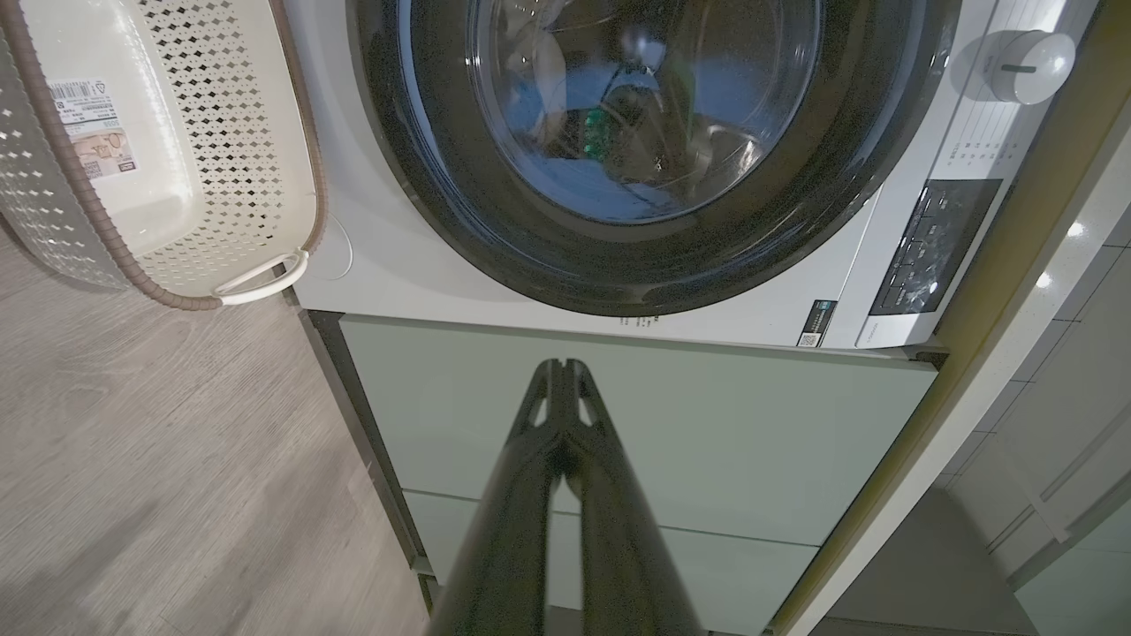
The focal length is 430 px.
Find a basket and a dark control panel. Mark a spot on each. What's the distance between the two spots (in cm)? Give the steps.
Basket: at (221, 132), depth ≈ 44.9 cm
Dark control panel: at (937, 247), depth ≈ 41.7 cm
Offset across the image ≈ 74.7 cm
Depth offset = 44.9 - 41.7 = 3.2 cm
Straight-line distance = √(offset across the image² + depth offset²) = √(74.7² + 3.2²) = 74.8 cm
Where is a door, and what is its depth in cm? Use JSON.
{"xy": [530, 264], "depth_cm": 46.3}
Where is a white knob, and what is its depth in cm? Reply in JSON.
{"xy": [1030, 65], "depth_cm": 32.2}
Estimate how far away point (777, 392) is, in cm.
54.5
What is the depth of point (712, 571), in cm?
82.2
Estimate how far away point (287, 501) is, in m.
0.66
